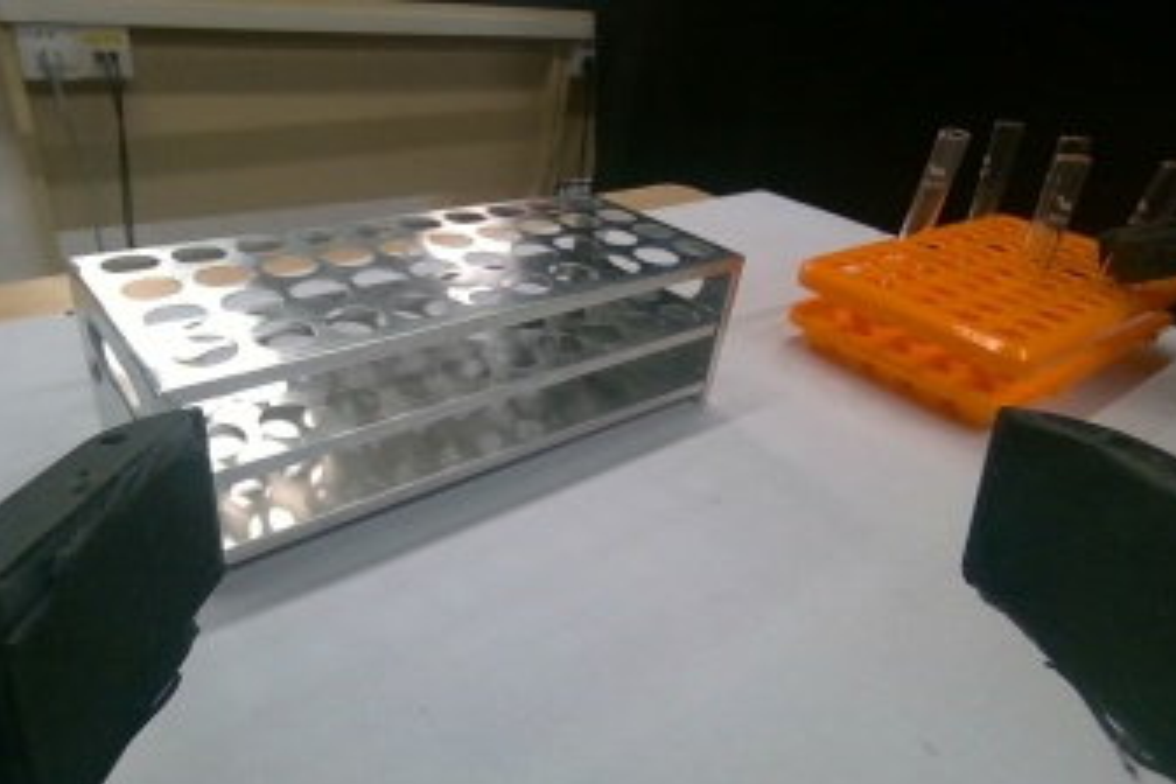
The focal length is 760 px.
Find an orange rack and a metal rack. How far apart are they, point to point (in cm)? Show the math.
Orange rack: at (978, 330), depth ≈ 34.6 cm
Metal rack: at (393, 351), depth ≈ 23.7 cm
Gap across the image ≈ 25.1 cm
Depth gap = 34.6 - 23.7 = 10.9 cm
Total distance = sqrt(gap across the image^2 + depth gap^2) = sqrt(25.1^2 + 10.9^2) = 27.4 cm
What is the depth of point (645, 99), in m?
1.503
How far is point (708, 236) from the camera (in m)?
0.591
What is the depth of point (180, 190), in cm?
150.4
